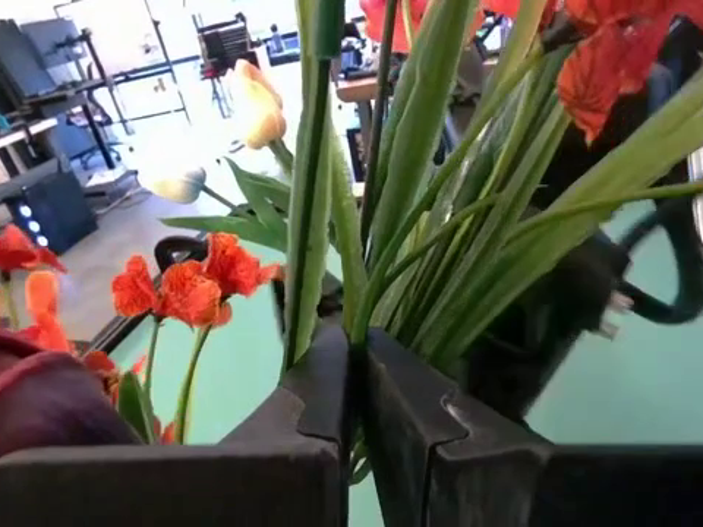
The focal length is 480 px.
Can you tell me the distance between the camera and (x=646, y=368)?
45.7 cm

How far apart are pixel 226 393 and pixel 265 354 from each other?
0.07 m

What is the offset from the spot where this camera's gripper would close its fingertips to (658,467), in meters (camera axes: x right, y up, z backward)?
(0.022, 0.005, 0.073)

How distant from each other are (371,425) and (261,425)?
0.03m

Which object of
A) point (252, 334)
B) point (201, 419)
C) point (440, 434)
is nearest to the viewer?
point (440, 434)

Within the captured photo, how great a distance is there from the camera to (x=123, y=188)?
3.77 m

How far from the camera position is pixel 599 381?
1.483ft

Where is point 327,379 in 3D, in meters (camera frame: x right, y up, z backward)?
(-0.004, -0.019, -0.077)

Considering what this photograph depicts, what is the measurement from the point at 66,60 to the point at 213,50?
1.11 meters

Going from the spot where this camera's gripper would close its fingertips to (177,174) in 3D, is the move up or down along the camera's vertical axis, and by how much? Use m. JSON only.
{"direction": "up", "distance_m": 0.081}

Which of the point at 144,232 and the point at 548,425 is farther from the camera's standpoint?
the point at 144,232

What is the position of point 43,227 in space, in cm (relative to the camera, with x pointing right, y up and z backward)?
(-199.2, 23.3, -289.0)

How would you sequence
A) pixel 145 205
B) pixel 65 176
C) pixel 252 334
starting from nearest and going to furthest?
pixel 252 334 → pixel 65 176 → pixel 145 205

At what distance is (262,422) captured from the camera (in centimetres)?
6.3

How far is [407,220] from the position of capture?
0.11 metres

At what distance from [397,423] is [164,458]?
45 mm

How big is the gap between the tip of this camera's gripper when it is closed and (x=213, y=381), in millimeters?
473

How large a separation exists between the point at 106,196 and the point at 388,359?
158.25 inches

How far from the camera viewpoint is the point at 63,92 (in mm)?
3316

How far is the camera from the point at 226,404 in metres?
0.50

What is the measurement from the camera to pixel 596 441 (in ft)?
1.31

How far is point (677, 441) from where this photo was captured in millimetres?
391

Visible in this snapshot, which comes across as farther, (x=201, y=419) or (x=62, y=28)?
(x=62, y=28)

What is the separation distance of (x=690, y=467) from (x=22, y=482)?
0.164 ft

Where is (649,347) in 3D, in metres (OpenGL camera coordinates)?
(0.285, -0.081, -0.478)

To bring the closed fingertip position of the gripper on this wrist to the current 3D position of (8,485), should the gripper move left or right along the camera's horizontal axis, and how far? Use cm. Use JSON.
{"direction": "left", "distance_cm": 2.7}
